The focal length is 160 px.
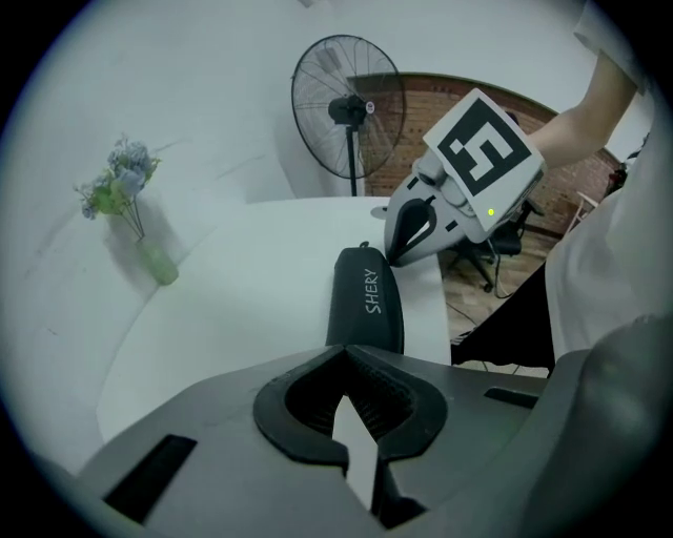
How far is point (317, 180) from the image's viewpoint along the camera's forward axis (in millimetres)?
1046

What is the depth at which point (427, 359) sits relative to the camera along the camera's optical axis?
0.141 metres

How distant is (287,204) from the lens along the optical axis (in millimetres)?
458

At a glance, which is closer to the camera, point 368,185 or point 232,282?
point 232,282

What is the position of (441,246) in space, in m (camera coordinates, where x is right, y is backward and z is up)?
(0.106, -0.151, 0.022)

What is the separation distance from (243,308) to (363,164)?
108.5cm

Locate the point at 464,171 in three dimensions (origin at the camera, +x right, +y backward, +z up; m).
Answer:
(0.091, -0.088, 0.070)

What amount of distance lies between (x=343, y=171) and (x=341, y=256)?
0.864 meters

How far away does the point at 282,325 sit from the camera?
0.633ft

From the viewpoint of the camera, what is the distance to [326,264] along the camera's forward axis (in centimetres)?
25.9

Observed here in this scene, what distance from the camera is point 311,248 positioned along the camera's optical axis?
11.54 inches

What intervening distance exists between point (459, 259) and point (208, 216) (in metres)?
1.501

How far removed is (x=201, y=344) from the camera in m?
0.177

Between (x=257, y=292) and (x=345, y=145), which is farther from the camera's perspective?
(x=345, y=145)

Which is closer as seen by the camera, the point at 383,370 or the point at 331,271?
the point at 383,370

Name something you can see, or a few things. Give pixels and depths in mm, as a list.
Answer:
- case (366, 298): 138 mm

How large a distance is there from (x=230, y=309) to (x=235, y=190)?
1.581ft

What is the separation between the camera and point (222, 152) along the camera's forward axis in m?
0.395
